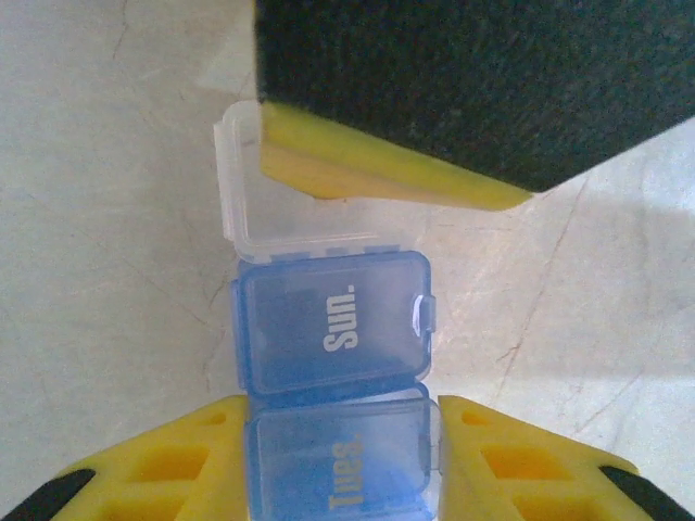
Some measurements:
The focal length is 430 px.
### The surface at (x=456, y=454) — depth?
3in

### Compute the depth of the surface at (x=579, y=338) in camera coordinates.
5in

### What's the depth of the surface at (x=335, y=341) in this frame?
3in

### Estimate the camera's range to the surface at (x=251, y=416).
3in

